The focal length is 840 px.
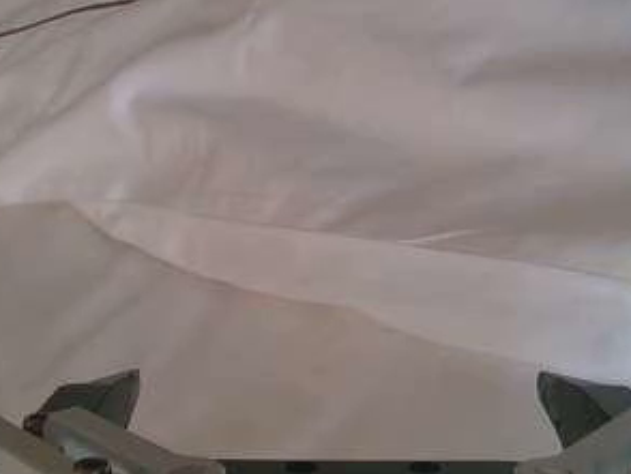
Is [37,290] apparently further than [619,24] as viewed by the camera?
Yes

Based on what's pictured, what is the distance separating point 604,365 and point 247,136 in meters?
0.18

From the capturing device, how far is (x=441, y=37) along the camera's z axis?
1.063 ft

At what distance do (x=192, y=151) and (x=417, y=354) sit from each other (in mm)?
158

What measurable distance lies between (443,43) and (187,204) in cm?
13.1

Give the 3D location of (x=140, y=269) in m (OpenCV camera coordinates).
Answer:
(-0.089, 0.016, 0.430)

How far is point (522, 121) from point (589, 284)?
72 millimetres

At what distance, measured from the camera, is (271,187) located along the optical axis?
1.087 feet

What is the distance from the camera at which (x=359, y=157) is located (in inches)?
12.61

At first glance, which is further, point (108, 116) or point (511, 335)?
point (108, 116)

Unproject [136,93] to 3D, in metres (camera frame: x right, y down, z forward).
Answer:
(-0.092, -0.074, 0.426)

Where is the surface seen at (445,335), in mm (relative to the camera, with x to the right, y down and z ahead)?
(40, 31, 266)

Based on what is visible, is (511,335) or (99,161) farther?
(99,161)

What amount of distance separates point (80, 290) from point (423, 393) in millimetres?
230

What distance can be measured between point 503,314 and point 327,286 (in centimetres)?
7.1

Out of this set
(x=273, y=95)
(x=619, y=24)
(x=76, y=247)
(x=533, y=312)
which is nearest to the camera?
(x=533, y=312)

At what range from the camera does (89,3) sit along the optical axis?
59.1 cm

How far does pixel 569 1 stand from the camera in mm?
305

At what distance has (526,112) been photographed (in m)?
0.28

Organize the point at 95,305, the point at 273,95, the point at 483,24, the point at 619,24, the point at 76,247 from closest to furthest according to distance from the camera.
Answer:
the point at 619,24 < the point at 483,24 < the point at 273,95 < the point at 95,305 < the point at 76,247

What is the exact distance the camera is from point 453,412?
0.26m

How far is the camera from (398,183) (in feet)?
0.98

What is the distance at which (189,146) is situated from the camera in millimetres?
388
